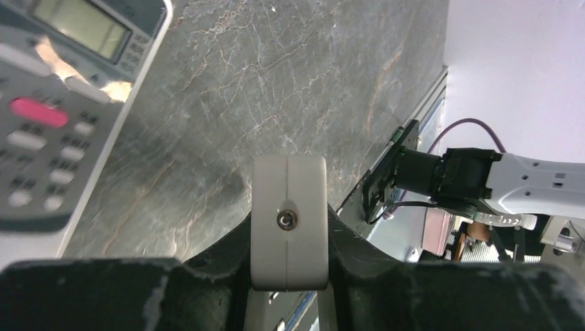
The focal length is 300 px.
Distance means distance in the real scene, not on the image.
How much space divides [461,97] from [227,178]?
2.054ft

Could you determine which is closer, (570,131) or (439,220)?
(570,131)

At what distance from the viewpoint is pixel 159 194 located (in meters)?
0.16

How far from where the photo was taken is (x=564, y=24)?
479 millimetres

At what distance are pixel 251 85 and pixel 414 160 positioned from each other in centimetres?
31.6

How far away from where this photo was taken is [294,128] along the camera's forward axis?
0.796 feet

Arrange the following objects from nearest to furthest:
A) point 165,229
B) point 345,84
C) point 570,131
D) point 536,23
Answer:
1. point 165,229
2. point 345,84
3. point 536,23
4. point 570,131

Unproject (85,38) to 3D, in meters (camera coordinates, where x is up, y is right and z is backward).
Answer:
(0.045, -0.074, -0.103)

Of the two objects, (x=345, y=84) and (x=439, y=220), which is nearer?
(x=345, y=84)

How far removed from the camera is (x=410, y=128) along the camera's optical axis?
1.595 ft

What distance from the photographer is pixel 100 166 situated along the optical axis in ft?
0.39

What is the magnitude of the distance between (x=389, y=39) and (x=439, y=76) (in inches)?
11.60

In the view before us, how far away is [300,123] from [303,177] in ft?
0.57

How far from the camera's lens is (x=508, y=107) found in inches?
23.74

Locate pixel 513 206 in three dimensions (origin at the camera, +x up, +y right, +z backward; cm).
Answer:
(-4.6, 24.7, -33.7)

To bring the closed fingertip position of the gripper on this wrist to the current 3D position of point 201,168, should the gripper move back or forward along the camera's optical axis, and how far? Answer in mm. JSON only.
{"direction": "forward", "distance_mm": 28}

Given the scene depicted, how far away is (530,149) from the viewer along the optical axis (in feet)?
2.06

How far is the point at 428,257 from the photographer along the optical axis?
915mm

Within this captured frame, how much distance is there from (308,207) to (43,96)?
95 millimetres

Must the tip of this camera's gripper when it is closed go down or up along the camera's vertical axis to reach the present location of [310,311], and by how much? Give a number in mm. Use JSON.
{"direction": "down", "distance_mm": 154}

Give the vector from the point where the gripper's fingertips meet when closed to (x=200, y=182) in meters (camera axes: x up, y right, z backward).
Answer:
(0.009, -0.056, -0.030)

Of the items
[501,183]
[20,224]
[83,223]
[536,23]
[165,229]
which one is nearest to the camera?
[20,224]

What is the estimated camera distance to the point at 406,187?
447mm

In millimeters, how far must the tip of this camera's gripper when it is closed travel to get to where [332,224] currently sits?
47

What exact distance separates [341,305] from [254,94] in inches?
6.16

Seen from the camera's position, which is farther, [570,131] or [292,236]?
[570,131]

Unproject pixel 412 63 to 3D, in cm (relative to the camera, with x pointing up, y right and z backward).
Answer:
(15.3, 17.0, -43.9)
